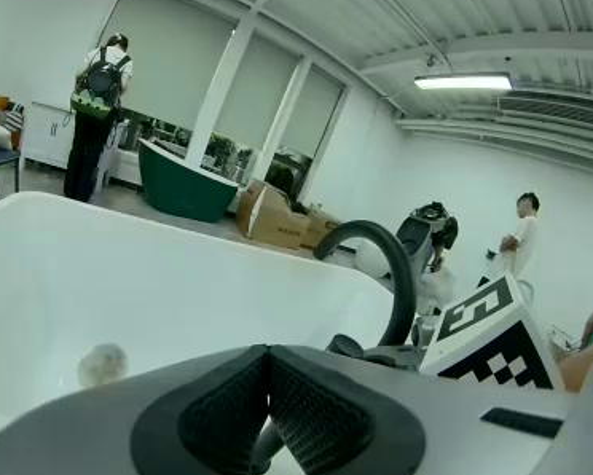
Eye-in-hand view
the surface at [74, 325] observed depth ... 0.56 meters
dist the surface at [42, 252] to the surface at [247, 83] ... 3.04 meters
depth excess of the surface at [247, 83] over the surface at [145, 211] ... 0.60 meters
